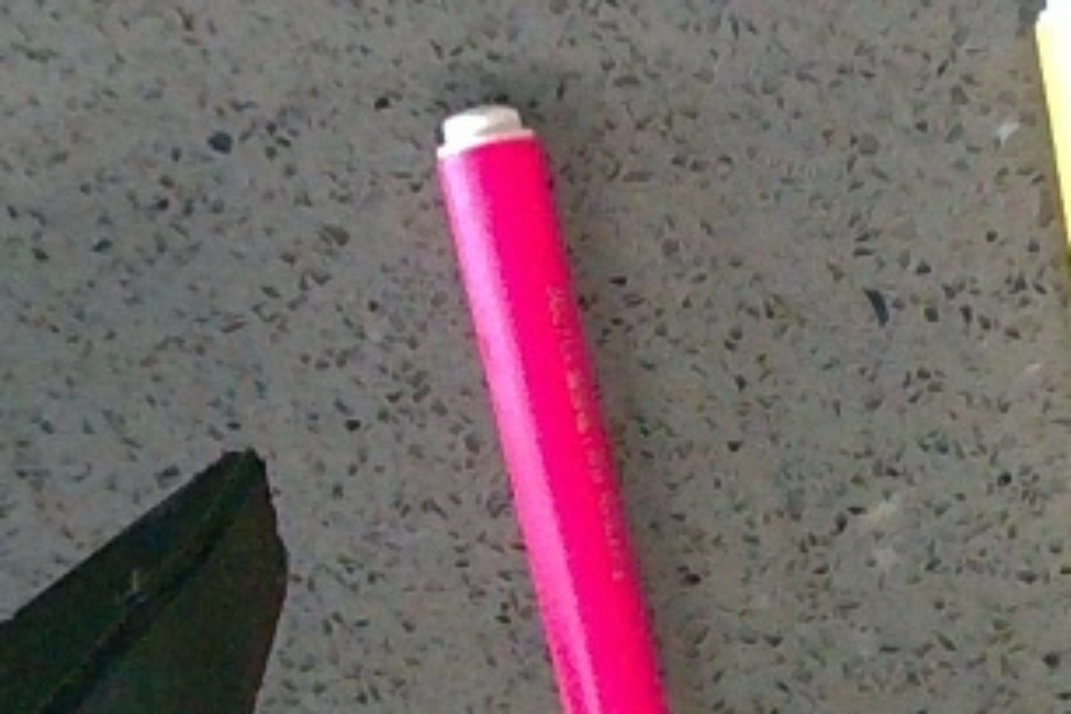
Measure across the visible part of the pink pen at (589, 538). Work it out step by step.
Actual size ~ 1.4 cm
Edges: (531, 551), (623, 531)
Size in the image = sqrt((623 - 531)**2 + (551 - 531)**2) = 94 px
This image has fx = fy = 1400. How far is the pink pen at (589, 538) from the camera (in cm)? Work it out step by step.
Distance = focal length * actual size / size in the image = 1400 * 1.4 / 94 = 20.9 cm
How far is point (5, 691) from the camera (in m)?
0.07
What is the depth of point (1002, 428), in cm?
20.8
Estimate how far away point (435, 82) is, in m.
0.21
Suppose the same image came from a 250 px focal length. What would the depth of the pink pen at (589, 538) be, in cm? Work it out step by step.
Distance = focal length * actual size / size in the image = 250 * 1.4 / 94 = 3.7 cm
